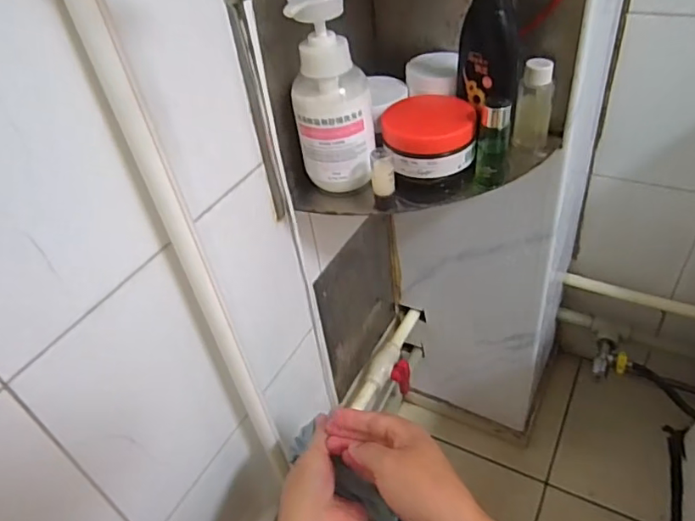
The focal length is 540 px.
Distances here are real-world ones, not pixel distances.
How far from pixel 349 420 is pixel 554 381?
2.536ft

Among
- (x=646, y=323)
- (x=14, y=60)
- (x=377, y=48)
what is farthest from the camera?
(x=646, y=323)

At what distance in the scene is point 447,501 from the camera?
37.5cm

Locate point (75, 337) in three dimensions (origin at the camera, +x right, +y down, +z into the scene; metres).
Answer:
(-0.195, 0.055, 0.391)

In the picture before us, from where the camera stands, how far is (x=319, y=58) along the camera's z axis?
48.2cm

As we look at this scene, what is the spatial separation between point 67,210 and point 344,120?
0.24 m

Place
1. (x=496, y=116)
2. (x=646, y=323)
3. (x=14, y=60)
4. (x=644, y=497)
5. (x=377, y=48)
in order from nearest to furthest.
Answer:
(x=14, y=60), (x=496, y=116), (x=377, y=48), (x=644, y=497), (x=646, y=323)

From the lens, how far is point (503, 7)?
475mm

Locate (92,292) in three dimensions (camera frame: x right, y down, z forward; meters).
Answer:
(-0.183, 0.023, 0.393)

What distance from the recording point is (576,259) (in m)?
1.00

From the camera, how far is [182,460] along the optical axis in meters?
0.54

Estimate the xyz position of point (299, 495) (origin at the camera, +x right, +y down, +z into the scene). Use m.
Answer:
(-0.039, 0.191, 0.441)

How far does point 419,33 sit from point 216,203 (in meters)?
0.32

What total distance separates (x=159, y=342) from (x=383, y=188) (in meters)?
0.24

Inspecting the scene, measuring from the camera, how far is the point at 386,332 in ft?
3.10

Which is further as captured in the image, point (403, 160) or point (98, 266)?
point (403, 160)

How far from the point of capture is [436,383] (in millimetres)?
1075

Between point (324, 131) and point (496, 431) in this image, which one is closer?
point (324, 131)

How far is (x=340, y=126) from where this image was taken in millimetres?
494

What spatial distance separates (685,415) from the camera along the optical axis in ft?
3.31

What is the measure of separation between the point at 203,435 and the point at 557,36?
1.790 feet

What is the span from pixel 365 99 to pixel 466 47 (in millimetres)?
111

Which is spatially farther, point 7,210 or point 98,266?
point 98,266
